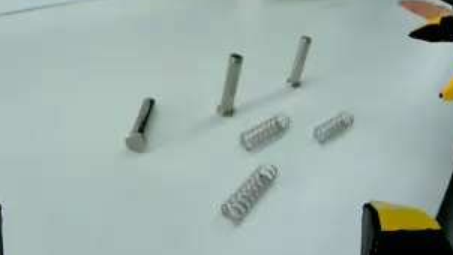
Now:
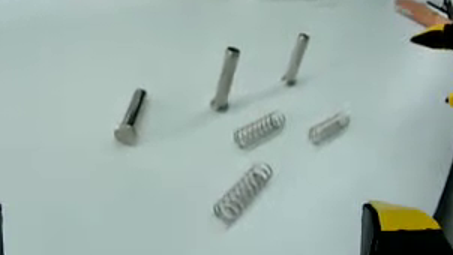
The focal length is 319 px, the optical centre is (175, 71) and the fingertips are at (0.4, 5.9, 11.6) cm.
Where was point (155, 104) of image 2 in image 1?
[163, 111]
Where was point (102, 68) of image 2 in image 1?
[110, 78]
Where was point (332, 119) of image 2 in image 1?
[336, 118]
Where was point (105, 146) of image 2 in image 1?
[115, 153]
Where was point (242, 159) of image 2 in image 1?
[248, 161]
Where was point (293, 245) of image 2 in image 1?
[298, 242]
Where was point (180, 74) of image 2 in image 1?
[185, 80]
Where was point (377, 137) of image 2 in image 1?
[382, 134]
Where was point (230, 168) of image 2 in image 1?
[236, 170]
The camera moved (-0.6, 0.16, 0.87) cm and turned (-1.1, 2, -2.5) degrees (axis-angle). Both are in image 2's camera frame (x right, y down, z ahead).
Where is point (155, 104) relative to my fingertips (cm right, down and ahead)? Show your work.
Same point in image 1: (163, 111)
Lens distortion: small
Without the rotation = (163, 111) rotated by (1.1, -2, 2.5) degrees = (150, 104)
Parallax in x = 150 - 155 = -5 px, too small to triangulate
Estimated depth ≈ 27.2 cm
Right of the camera = (x - centre x) · depth / focal length = (155 - 175) · 27.2 / 319 = -1.7 cm
Down from the camera = (y - centre y) · depth / focal length = (104 - 71) · 27.2 / 319 = 2.8 cm
Offset = (right, down, depth) - fingertips = (-1.7, 2.8, 27.2) - (0.4, 5.9, 11.6) = (-2.1, -3.1, 15.6) cm
Is that point where the fingertips would close? no
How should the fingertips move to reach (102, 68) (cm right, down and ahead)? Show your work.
Same point in image 1: (110, 78)
Lens distortion: small
Without the rotation = (110, 78) rotated by (1.1, -2, 2.5) degrees = (98, 69)
Parallax in x = 98 - 102 = -4 px, too small to triangulate
Estimated depth ≈ 30.9 cm
Right of the camera = (x - centre x) · depth / focal length = (102 - 175) · 30.9 / 319 = -7.1 cm
Down from the camera = (y - centre y) · depth / focal length = (68 - 71) · 30.9 / 319 = -0.3 cm
Offset = (right, down, depth) - fingertips = (-7.1, -0.3, 30.9) - (0.4, 5.9, 11.6) = (-7.5, -6.2, 19.3) cm
Is that point where the fingertips would close? no
